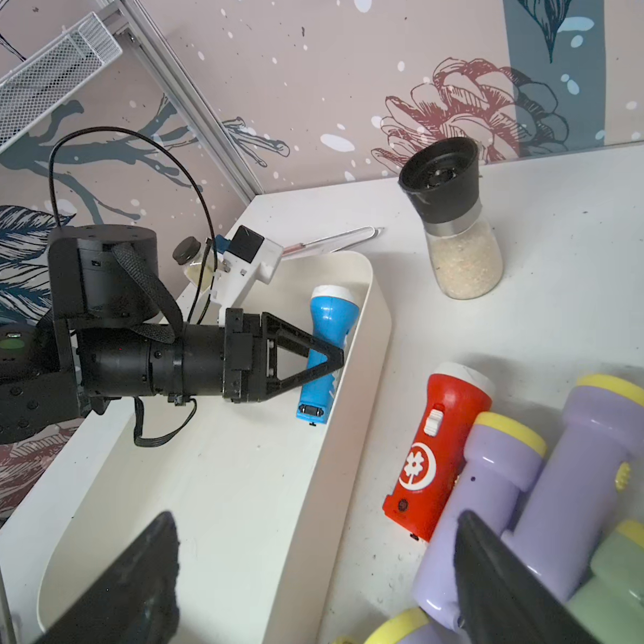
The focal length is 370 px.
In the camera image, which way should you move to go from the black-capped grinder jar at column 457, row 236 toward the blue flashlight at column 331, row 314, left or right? Left.
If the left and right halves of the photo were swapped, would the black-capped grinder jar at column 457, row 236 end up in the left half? Yes.
